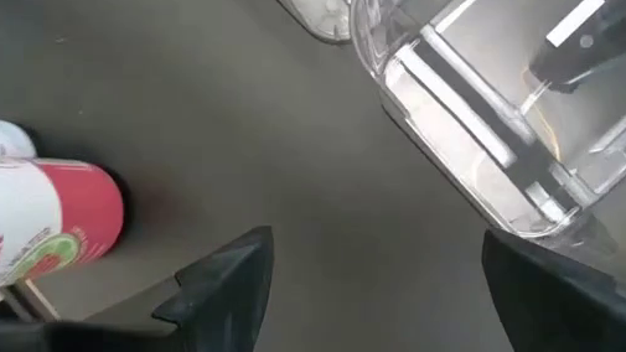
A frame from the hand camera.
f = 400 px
Operator: I want to know the distance between the gripper fingertips and the pink can at (31,223). In centimeters, please.
Robot: Approximately 17.4 cm
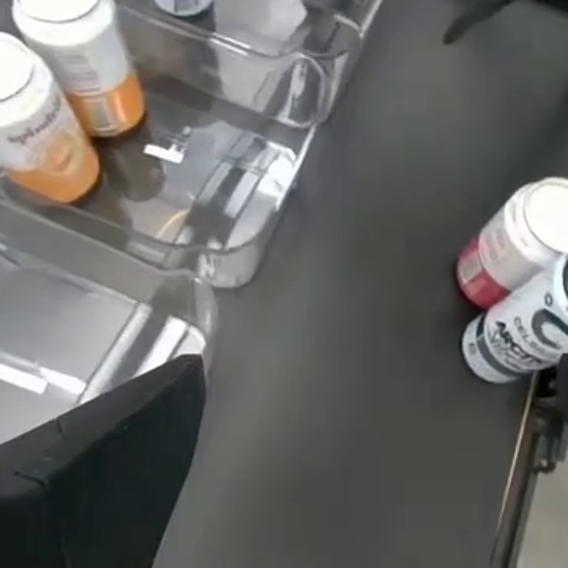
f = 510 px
Operator: I want to know the distance between the gripper fingertips and the pink can at (519,237). In centimeters, please.
Robot: Approximately 26.4 cm
